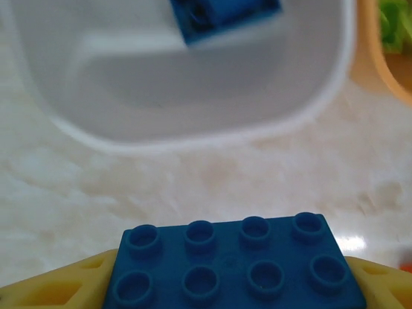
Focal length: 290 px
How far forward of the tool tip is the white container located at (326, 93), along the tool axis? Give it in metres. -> About 0.085 m along the axis.
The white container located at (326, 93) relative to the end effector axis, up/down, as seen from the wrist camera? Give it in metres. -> Shift 0.037 m up to line up.
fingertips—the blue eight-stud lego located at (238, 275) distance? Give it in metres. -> My estimate: 0.015 m.
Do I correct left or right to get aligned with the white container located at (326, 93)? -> I'd say right.
